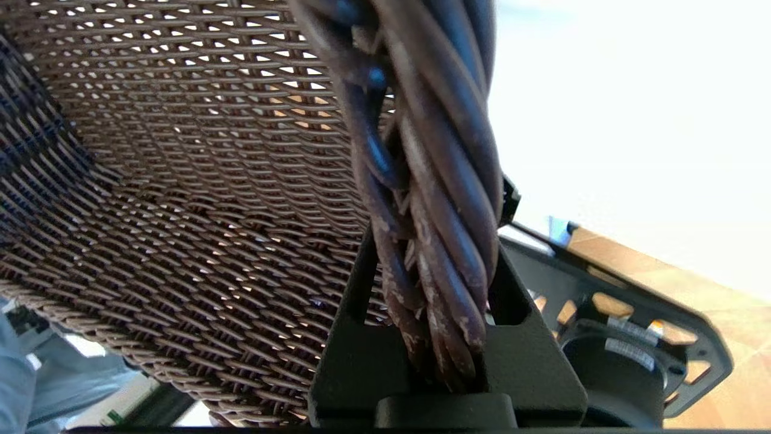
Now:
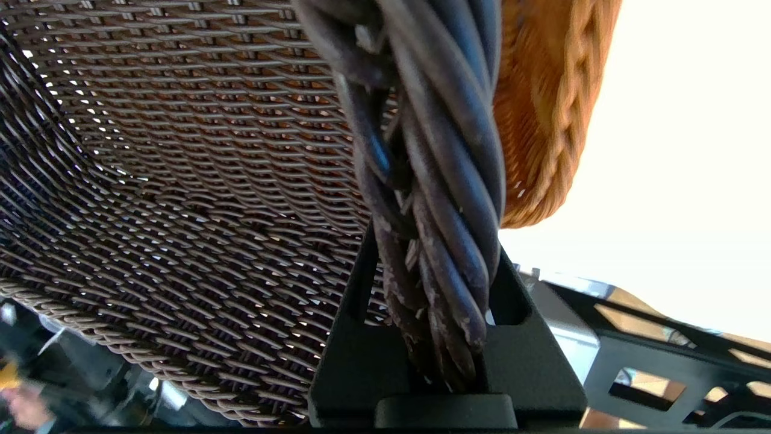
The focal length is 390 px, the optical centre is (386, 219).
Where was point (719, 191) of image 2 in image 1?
[556, 66]
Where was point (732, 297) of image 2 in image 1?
[564, 188]
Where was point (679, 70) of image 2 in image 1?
out of view
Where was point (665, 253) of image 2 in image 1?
[515, 134]
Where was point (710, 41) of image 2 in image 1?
out of view
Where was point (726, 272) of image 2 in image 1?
[560, 160]
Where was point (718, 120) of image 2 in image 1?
out of view
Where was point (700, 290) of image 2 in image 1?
[540, 179]
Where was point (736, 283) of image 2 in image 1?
[568, 172]
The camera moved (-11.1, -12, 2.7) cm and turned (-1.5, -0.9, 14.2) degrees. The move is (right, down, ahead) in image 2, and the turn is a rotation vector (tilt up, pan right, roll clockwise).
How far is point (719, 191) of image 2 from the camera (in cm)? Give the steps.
Same point in image 1: (556, 66)
Lens distortion: small
Without the rotation = (556, 66) rotated by (1.5, 0.9, -14.2) degrees = (520, 15)
Parallax in x = 520 - 719 = -199 px
Pixels from centre = 520 - 386 = 134 px
Depth = (focal length · move right - pixels from centre · move ahead) / parallax = (390 · (-11.1) - 134 · 2.7) / (-199) = (-4329 - 361.8) / (-199) = -4690.8 / (-199) = 23.6 cm
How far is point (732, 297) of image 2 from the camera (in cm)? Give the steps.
Same point in image 1: (564, 188)
Lens distortion: small
Without the rotation = (564, 188) rotated by (1.5, 0.9, -14.2) degrees = (558, 134)
Parallax in x = 558 - 732 = -174 px
Pixels from centre = 558 - 386 = 172 px
Depth = (focal length · move right - pixels from centre · move ahead) / parallax = (390 · (-11.1) - 172 · 2.7) / (-174) = (-4329 - 464.4) / (-174) = -4793.4 / (-174) = 27.5 cm
